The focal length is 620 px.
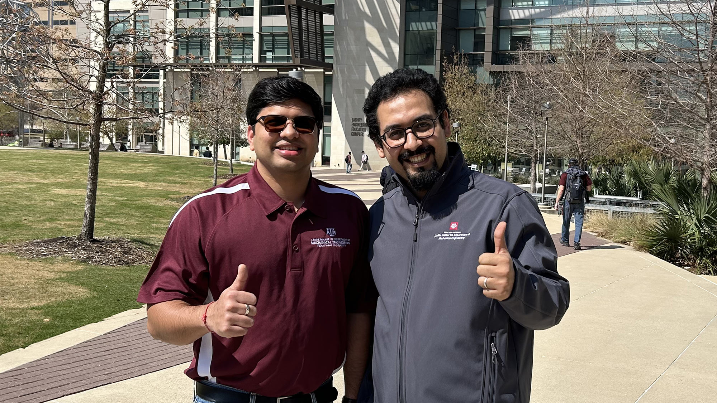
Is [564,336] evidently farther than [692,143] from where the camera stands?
No

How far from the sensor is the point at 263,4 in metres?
57.9

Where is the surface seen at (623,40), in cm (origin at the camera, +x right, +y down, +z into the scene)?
(1218, -740, 2875)

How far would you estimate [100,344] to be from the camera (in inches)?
251

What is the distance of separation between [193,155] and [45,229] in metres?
52.1

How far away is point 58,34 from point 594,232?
1417cm

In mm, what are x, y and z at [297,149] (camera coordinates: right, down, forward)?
(-265, -226, 2711)

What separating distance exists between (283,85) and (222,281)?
89 centimetres

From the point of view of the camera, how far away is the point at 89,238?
1146 centimetres

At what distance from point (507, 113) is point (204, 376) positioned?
3140 centimetres

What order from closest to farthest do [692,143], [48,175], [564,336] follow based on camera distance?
[564,336] → [692,143] → [48,175]

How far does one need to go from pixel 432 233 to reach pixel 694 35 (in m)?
13.4

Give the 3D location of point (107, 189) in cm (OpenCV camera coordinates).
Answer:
(-996, -49, 2478)

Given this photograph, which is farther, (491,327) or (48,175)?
(48,175)

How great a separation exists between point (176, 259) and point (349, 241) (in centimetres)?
71

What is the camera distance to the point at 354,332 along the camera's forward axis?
2793 millimetres

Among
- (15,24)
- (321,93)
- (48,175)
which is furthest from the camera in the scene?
(321,93)

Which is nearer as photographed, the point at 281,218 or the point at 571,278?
the point at 281,218

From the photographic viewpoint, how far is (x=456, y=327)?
7.91 ft

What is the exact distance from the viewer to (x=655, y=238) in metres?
13.7

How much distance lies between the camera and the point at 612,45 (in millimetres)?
21125

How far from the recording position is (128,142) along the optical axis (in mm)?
78500

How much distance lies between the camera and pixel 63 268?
32.6ft
